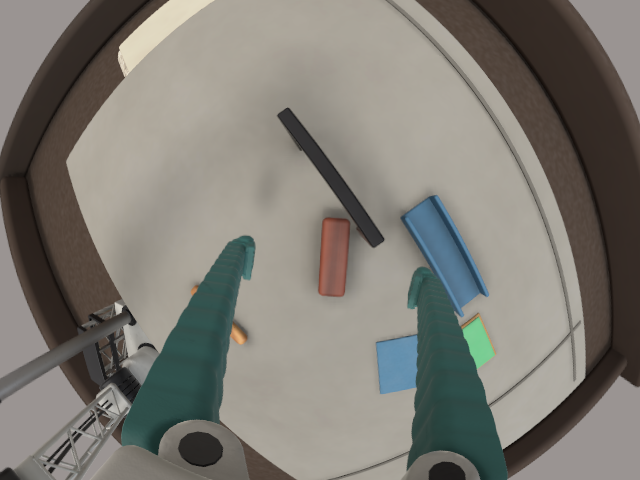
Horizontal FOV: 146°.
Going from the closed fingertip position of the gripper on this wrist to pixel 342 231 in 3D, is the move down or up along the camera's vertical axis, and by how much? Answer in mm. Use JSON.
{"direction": "up", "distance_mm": 50}

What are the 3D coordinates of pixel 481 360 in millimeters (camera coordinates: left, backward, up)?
(-359, -435, -268)

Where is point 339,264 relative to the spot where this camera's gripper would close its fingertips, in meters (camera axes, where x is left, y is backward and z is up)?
(-0.016, -0.098, -0.002)

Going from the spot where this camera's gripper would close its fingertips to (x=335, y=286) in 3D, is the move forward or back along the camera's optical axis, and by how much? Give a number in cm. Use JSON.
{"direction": "forward", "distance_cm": 10.2}

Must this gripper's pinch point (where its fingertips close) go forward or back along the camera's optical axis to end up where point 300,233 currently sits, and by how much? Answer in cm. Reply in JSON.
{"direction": "forward", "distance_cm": 13.4}

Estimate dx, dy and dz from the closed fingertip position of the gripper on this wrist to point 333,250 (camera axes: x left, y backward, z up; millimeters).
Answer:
(-6, -96, 20)

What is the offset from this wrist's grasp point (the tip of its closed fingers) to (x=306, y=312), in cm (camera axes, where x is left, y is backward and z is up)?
(4.0, -15.1, -9.7)

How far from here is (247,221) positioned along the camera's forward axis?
0.438 metres

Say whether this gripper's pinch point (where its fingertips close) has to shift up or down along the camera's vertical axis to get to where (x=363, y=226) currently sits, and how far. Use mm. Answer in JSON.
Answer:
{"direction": "up", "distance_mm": 52}

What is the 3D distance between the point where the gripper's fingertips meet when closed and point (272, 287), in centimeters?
18.8

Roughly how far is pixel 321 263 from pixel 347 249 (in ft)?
0.155

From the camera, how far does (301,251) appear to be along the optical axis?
438 millimetres

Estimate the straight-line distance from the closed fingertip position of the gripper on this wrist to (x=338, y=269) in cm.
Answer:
10.0

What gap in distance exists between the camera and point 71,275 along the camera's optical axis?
1.416 meters

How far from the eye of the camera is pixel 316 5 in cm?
37.4

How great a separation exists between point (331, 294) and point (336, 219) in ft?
0.401

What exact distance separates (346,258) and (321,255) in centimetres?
4.0

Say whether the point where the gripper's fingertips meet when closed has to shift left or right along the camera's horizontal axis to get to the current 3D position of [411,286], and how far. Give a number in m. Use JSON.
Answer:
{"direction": "right", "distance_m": 0.091}

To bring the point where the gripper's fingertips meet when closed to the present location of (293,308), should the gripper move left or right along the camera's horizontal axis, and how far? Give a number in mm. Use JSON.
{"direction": "left", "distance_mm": 64}

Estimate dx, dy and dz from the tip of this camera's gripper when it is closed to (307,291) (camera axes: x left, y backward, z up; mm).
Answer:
(38, -146, -56)
